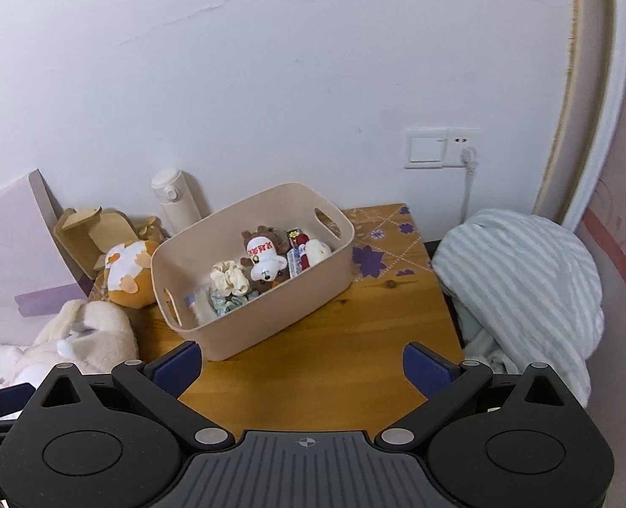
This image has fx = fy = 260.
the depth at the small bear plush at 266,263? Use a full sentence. Relative to the camera, the small bear plush at 266,263 sits at a depth of 42.0 centimeters.
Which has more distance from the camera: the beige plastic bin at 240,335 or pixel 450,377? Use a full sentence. Ranking pixel 450,377 and the beige plastic bin at 240,335 by depth, the farther comes out as the beige plastic bin at 240,335.
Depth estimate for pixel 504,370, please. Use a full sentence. From where the picture was taken, pixel 504,370 is about 32.6 centimeters away.
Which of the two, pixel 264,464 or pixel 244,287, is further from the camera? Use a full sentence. Between pixel 244,287 and pixel 264,464, the one that lies farther from the camera is pixel 244,287.
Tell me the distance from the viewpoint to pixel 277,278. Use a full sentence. The camera's distance to pixel 277,278 comes out to 42.8 centimeters.
